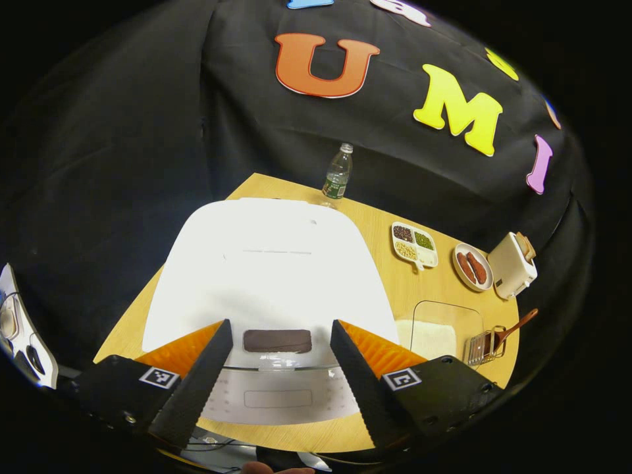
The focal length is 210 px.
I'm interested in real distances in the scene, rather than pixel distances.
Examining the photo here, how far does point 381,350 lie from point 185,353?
0.398 feet

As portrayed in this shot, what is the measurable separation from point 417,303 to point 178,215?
0.88 m

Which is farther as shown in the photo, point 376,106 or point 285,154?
point 285,154

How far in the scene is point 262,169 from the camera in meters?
0.72

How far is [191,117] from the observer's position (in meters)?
0.51

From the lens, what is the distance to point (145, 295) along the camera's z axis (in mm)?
291

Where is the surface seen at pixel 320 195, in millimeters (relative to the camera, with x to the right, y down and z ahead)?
(18, -150, 667)

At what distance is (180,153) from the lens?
0.57 metres

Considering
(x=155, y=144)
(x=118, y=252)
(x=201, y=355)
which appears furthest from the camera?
(x=118, y=252)

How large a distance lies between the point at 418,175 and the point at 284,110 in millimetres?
513

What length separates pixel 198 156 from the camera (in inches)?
25.16

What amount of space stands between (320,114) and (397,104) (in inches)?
10.13

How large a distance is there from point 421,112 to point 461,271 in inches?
22.24

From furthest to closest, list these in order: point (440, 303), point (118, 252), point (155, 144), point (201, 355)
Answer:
point (118, 252), point (155, 144), point (440, 303), point (201, 355)

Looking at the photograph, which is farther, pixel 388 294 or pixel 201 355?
pixel 388 294

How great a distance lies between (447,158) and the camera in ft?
1.88

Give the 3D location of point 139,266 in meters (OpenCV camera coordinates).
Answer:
(-0.726, 0.140, 0.635)

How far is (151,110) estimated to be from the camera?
371 mm

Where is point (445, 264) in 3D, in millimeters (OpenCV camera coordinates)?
(388, 89, 535)

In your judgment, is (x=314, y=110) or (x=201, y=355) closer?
(x=201, y=355)

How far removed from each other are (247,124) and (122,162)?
451 mm

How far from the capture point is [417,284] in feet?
1.50

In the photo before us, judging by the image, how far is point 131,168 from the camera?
43.3 cm
